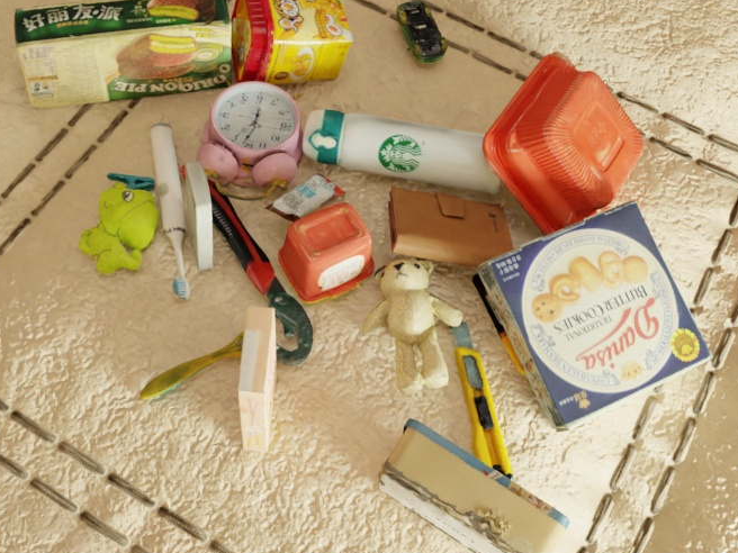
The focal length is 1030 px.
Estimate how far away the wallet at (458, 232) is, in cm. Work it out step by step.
Opposite edges: (389, 220), (512, 240)
Physical span ≈ 13.4 cm
Span in pixels = √((512 - 389)² + (240 - 220)²) = 125 px
Distance from the camera = focal length · physical span / span in pixels = 1030 · 13.4 / 125 = 110.4 cm
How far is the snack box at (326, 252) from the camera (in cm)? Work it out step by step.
Opposite edges: (284, 275), (369, 232)
Physical span ≈ 10.0 cm
Span in pixels = √((369 - 284)² + (275 - 232)²) = 95 px
Distance from the camera = focal length · physical span / span in pixels = 1030 · 10.0 / 95 = 108.4 cm
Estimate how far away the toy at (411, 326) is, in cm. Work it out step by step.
Opposite edges: (411, 258), (411, 394)
Physical span ≈ 13.9 cm
Span in pixels = 394 - 258 = 136 px
Distance from the camera = focal length · physical span / span in pixels = 1030 · 13.9 / 136 = 105.3 cm
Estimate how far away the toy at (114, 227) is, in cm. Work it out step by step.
Opposite edges: (142, 188), (101, 273)
Physical span ≈ 10.1 cm
Span in pixels = √((142 - 101)² + (273 - 188)²) = 94 px
Distance from the camera = focal length · physical span / span in pixels = 1030 · 10.1 / 94 = 110.7 cm
